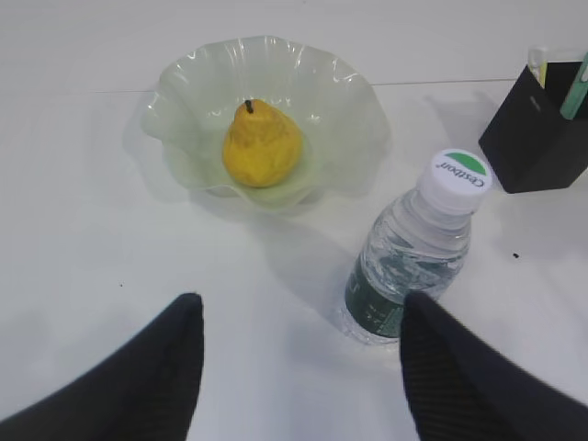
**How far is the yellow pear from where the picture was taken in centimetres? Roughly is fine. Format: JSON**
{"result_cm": 38}

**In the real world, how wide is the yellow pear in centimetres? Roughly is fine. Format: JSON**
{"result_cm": 7}

